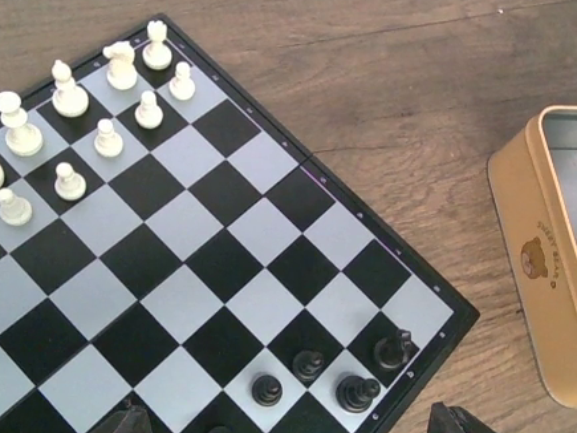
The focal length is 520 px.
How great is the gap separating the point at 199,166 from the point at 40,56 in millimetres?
134

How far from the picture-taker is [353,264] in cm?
30.5

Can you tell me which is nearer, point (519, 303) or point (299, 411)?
point (299, 411)

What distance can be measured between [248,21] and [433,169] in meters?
0.171

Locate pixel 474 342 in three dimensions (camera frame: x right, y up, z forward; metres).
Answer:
(0.116, -0.078, 0.318)

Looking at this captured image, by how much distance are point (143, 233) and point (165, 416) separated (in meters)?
0.099

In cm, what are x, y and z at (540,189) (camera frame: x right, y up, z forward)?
(15.5, 1.7, 32.1)

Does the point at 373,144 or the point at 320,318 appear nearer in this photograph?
the point at 320,318

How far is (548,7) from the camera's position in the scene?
46.2cm

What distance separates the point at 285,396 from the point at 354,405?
0.036m

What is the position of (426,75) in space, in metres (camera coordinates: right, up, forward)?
(0.105, 0.107, 0.401)

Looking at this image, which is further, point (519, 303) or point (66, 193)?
point (519, 303)

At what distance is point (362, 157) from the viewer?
35.8cm

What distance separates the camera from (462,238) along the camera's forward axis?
34.7 centimetres

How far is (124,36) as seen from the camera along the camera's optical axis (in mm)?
342

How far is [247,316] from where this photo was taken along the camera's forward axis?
28.0cm

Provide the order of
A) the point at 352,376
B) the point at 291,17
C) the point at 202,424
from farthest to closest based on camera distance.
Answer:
the point at 291,17, the point at 352,376, the point at 202,424

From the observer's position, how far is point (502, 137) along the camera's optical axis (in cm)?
39.0

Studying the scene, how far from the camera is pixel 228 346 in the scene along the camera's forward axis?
0.889 feet

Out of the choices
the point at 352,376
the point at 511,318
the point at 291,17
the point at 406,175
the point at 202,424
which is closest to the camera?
the point at 202,424

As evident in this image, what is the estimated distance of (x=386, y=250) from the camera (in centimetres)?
31.4

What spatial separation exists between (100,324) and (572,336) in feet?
0.860

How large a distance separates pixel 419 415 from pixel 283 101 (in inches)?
8.69
